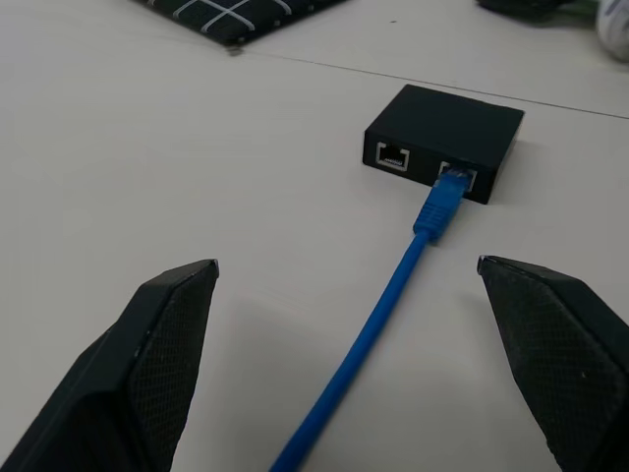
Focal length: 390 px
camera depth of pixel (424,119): 168 mm
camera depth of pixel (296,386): 107 mm
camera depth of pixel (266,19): 278 mm
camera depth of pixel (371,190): 167 mm
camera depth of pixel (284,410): 103 mm
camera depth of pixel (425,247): 140 mm
